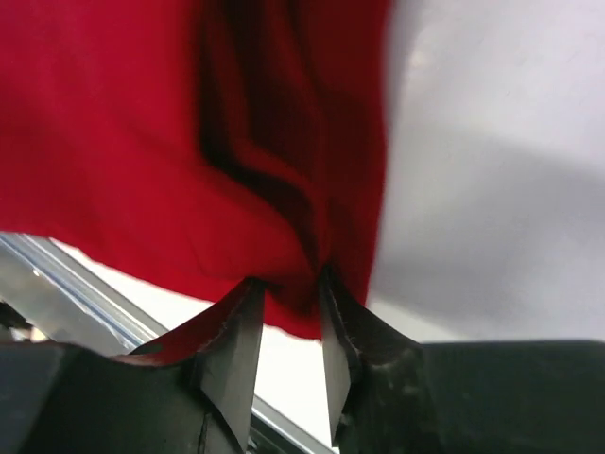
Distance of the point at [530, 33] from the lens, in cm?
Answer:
~7.6 cm
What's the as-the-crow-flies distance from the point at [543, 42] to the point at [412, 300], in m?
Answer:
~0.094 m
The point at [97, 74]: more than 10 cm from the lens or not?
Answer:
yes
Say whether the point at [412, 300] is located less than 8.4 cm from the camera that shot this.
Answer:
no
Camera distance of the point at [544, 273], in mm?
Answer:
~106 mm
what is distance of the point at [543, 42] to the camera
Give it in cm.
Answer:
~7.6 cm
